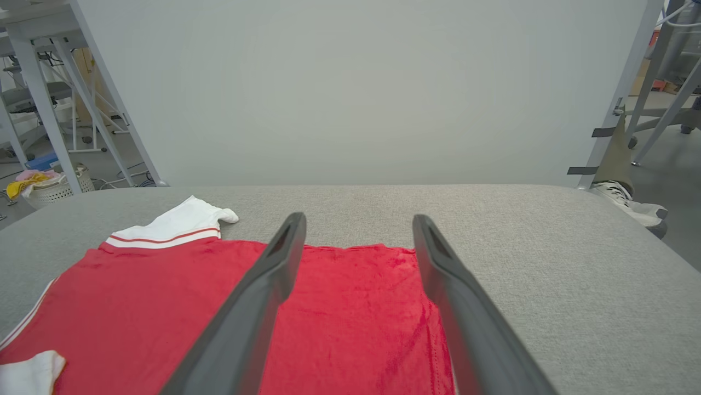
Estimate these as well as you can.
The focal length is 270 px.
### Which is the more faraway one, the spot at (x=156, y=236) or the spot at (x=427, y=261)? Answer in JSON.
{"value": "spot at (x=156, y=236)"}

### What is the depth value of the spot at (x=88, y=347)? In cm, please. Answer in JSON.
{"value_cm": 23.9}

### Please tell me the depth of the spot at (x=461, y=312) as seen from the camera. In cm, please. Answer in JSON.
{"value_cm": 6.8}

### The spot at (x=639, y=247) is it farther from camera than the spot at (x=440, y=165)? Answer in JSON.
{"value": false}

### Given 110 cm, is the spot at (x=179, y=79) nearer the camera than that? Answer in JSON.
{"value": true}

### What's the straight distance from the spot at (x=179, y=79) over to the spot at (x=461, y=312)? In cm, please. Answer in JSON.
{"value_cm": 80.6}

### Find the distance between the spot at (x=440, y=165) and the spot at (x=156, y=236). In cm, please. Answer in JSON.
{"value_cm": 59.6}

